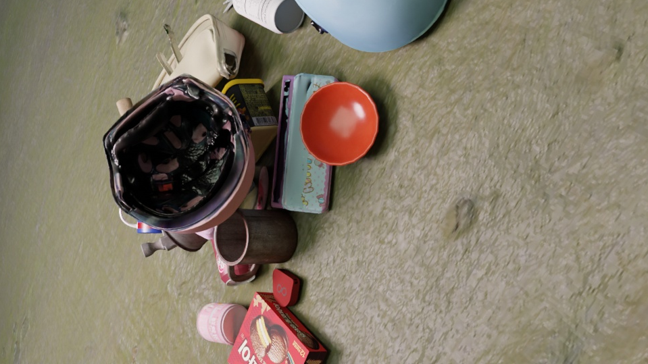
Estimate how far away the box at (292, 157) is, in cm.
98.0
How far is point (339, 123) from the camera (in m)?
0.89
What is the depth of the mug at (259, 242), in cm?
99.8
